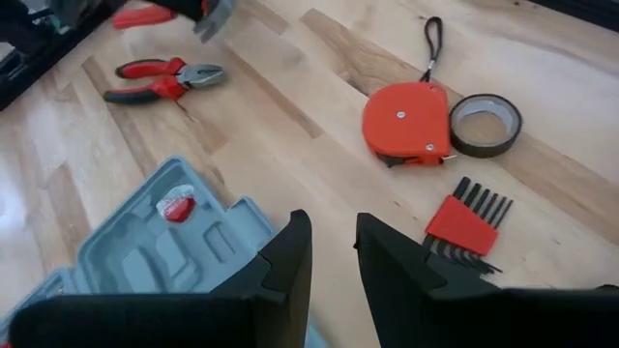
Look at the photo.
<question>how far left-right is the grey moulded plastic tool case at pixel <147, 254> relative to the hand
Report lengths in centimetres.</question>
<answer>Left: 13.9 centimetres</answer>
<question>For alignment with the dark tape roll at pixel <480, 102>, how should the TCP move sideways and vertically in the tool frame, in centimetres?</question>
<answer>Right: 10.8 centimetres, up: 2.6 centimetres</answer>
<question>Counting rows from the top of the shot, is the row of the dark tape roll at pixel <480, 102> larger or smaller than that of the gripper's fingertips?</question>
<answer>Smaller</answer>
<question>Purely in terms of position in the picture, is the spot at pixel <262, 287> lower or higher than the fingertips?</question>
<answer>Lower</answer>
